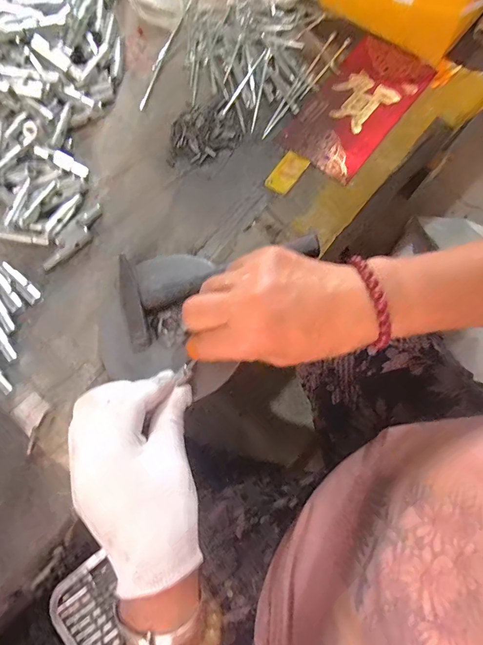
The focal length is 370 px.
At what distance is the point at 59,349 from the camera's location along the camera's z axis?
0.323 metres

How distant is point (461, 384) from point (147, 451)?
1.254 feet

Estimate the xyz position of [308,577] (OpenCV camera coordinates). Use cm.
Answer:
(6.4, 24.5, 35.5)

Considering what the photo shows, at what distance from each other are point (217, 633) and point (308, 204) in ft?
1.120

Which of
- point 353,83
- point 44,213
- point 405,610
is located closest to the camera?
point 405,610

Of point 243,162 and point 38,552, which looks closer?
point 38,552

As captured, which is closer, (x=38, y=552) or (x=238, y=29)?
(x=38, y=552)

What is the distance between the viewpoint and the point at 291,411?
33.43 inches

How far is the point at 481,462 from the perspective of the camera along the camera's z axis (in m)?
0.236

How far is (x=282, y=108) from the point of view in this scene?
37.8 centimetres

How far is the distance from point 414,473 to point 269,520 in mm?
232

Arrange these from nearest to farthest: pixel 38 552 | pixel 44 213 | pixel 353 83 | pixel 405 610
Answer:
1. pixel 405 610
2. pixel 38 552
3. pixel 44 213
4. pixel 353 83

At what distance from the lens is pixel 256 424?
0.842 meters

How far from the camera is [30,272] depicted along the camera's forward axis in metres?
0.340

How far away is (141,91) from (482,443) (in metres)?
0.445

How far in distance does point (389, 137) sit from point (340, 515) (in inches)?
14.74

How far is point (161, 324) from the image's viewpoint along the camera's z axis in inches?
12.36

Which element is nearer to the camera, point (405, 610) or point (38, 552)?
point (405, 610)

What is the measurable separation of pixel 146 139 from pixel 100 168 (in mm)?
55

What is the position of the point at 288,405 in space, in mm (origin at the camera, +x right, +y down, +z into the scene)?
(109, 192, 854)

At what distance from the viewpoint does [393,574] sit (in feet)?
0.768

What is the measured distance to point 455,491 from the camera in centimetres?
23.9

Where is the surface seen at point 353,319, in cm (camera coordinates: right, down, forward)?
(7.5, -0.2, 24.7)
